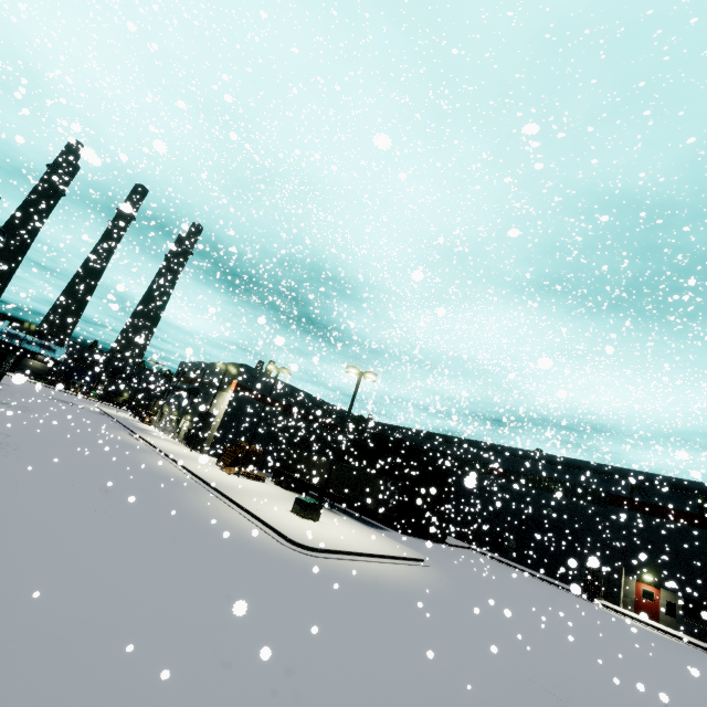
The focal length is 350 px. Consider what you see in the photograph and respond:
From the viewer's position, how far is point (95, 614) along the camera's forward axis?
6859 mm

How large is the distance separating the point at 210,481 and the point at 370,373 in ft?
42.8

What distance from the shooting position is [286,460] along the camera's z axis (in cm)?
3959

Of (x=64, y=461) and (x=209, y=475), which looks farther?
(x=209, y=475)

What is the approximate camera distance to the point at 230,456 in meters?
33.3

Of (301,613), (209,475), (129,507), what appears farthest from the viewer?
(209,475)

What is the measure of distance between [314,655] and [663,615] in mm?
32880

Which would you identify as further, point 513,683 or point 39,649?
point 513,683

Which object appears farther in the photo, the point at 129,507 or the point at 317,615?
the point at 129,507

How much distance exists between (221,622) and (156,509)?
27.8ft

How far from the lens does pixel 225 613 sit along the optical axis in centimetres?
846

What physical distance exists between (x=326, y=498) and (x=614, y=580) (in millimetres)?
26013

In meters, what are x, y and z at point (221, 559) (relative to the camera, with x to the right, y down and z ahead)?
(-4.37, 6.82, 11.70)

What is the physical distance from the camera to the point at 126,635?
6566 mm

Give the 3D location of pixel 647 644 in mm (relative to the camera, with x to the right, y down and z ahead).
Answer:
(16435, 16250, 19734)

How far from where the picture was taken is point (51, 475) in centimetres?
1462

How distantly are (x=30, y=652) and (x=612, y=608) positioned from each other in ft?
117

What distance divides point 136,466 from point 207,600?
16524 mm

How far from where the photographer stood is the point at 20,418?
25547mm

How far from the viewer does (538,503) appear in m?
34.9

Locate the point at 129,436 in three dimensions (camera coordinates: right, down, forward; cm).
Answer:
(-2229, 831, 3522)

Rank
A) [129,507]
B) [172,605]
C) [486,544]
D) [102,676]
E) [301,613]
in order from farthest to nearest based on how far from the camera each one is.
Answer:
[486,544]
[129,507]
[301,613]
[172,605]
[102,676]

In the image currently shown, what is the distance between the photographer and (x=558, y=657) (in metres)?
12.9
